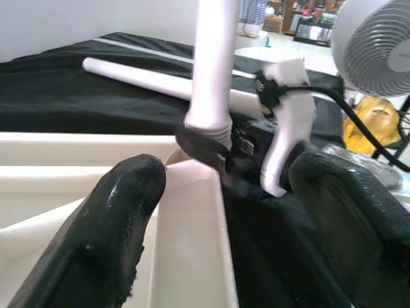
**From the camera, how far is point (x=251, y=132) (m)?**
0.230

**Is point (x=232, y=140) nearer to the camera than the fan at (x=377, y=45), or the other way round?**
point (x=232, y=140)

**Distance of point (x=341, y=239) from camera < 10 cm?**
Yep

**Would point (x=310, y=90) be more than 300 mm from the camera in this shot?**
Nope

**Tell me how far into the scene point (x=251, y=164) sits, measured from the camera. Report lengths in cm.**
23.9

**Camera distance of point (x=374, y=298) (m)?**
0.062

